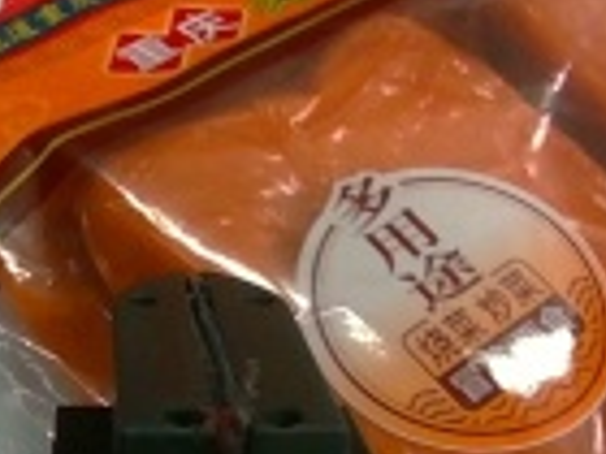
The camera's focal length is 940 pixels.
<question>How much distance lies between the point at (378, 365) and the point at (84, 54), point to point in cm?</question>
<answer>The distance is about 6 cm.</answer>
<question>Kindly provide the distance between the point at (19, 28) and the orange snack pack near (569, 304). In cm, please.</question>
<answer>~8 cm</answer>
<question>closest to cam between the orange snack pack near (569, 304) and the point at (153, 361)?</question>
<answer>The point at (153, 361), I think.</answer>
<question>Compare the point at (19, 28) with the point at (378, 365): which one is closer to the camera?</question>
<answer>Should be the point at (378, 365).</answer>
